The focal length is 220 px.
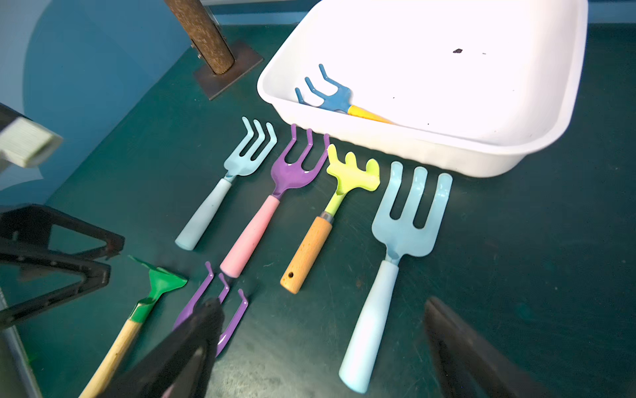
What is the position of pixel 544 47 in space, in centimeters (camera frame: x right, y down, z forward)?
(27.4, -16.2, 26.8)

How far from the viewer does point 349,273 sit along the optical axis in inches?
9.86

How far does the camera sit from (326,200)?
30.0cm

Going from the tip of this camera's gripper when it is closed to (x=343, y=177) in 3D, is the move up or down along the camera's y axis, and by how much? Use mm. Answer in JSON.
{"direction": "up", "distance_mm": 69}

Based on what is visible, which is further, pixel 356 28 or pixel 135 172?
pixel 135 172

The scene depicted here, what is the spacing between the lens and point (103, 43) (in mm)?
498

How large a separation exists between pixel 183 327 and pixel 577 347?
0.935ft

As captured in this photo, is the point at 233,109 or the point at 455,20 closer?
the point at 455,20

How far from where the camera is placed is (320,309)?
241 millimetres

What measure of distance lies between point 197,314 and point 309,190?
23.4 cm

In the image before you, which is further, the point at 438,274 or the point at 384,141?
the point at 384,141

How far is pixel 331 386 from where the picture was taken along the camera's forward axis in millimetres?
209

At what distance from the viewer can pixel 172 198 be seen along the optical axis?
381mm

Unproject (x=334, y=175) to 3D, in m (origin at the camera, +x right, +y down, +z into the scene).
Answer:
(0.024, -0.021, 0.306)

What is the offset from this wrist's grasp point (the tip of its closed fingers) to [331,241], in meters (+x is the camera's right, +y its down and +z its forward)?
(0.017, 0.006, 0.178)

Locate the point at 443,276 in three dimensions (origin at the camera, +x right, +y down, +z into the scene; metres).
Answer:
(0.129, 0.080, 0.226)

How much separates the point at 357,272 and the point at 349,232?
1.74 inches

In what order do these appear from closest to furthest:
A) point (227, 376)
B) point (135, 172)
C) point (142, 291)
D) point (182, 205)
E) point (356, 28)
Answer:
1. point (227, 376)
2. point (142, 291)
3. point (182, 205)
4. point (356, 28)
5. point (135, 172)

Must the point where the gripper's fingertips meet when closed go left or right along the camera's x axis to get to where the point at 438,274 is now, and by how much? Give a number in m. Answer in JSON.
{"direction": "right", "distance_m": 0.124}

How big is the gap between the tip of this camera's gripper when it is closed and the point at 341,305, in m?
0.158

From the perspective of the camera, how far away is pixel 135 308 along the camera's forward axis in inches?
10.98

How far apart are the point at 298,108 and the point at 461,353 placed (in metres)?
0.274

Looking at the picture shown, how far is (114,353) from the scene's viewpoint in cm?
26.4

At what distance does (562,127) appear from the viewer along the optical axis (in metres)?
0.182

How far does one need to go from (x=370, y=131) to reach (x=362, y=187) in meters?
0.068

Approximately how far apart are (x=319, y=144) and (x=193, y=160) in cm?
24.2

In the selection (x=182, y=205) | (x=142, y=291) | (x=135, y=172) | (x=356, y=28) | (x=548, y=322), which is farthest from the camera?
(x=135, y=172)
